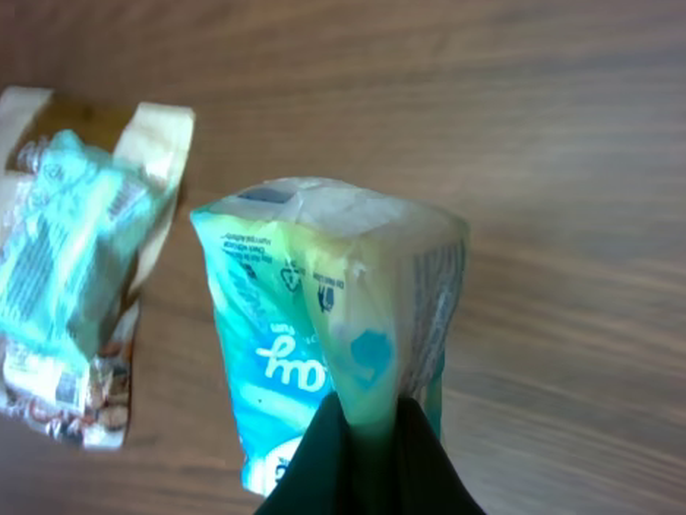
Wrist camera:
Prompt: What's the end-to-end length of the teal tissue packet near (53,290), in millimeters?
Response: About 122mm.

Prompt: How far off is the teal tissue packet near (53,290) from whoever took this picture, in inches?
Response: The teal tissue packet near (53,290) sits about 10.7in away.

